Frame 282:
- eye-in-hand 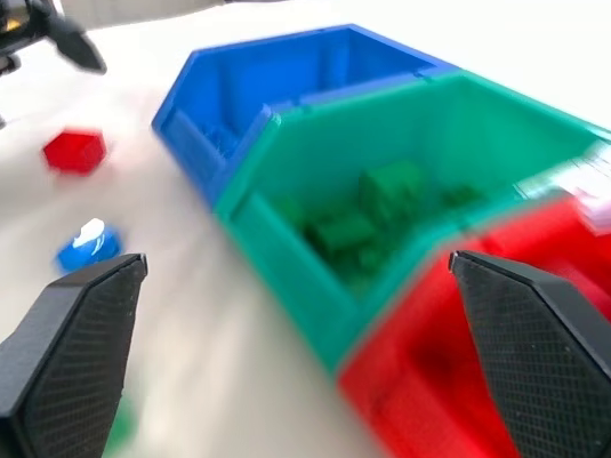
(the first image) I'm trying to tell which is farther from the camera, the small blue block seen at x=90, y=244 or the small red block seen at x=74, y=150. the small red block
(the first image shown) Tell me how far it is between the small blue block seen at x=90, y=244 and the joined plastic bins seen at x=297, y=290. 12.5 centimetres
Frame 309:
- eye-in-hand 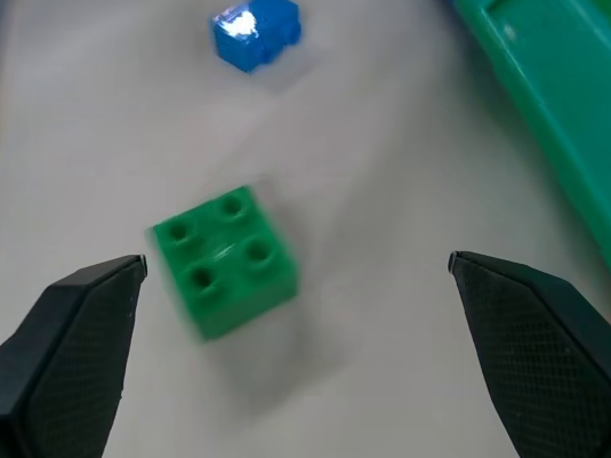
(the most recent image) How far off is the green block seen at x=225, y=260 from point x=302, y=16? 14.9 centimetres
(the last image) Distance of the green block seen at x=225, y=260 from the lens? 13.2 centimetres
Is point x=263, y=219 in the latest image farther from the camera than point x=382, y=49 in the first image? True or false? false
